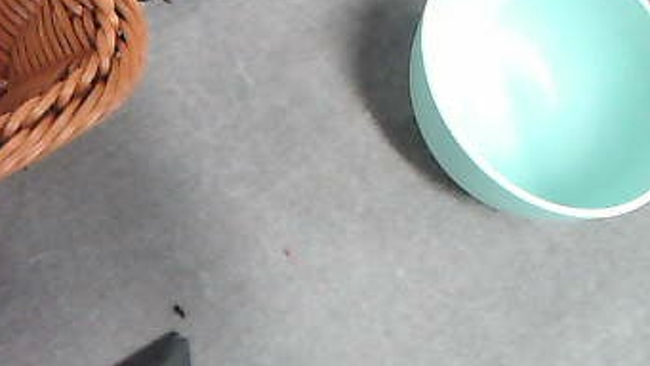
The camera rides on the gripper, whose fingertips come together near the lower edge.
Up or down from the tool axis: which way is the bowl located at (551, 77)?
Down.
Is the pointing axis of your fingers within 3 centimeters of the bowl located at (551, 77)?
no
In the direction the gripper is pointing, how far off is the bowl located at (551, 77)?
28.5 centimeters forward.
